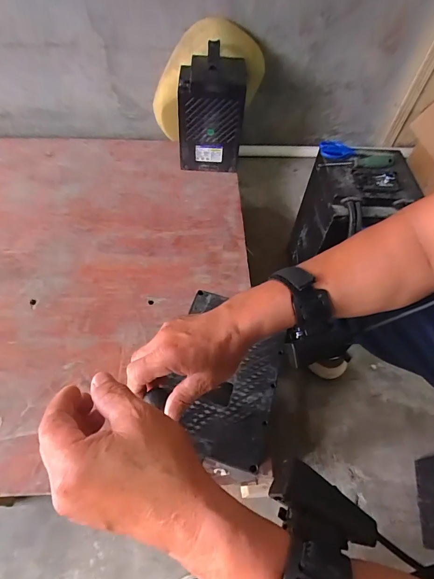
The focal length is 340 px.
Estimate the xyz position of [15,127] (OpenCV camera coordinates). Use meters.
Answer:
(-0.689, -0.554, 1.149)

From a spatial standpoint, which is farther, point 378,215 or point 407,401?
point 407,401

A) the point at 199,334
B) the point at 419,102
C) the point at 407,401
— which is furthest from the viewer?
the point at 419,102

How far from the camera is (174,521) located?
0.640 ft

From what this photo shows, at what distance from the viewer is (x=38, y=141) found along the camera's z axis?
1.05m

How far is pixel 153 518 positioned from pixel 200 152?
37.79 inches

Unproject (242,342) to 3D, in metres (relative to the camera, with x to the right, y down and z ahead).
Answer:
(0.026, 0.052, 0.335)

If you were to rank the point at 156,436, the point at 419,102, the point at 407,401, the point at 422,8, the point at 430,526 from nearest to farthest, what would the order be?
the point at 156,436 < the point at 430,526 < the point at 407,401 < the point at 422,8 < the point at 419,102

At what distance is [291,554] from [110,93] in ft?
4.03

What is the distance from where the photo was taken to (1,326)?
717mm

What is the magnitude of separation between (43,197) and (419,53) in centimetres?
121.7

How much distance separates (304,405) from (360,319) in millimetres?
464

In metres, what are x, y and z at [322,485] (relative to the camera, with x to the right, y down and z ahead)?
(0.077, 0.142, 0.245)

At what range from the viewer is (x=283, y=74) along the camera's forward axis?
1.06 meters

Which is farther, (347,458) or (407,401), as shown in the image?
(407,401)

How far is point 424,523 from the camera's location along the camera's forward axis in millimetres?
651

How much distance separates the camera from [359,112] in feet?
3.90

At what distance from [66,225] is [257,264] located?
535 mm

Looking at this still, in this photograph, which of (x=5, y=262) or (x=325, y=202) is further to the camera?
(x=5, y=262)

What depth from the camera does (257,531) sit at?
0.658ft

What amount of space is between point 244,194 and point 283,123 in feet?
0.96

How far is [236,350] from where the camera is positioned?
0.33 metres

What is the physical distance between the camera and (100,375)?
26.2cm
